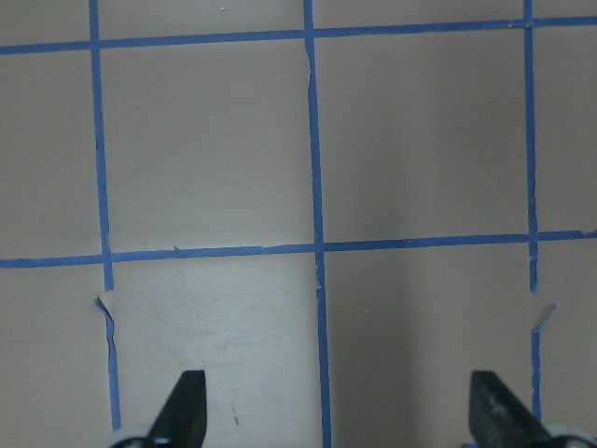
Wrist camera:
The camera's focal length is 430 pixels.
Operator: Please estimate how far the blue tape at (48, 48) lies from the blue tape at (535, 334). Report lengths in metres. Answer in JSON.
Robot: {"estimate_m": 0.638}
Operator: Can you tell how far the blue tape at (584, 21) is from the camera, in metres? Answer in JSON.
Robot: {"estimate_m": 0.477}
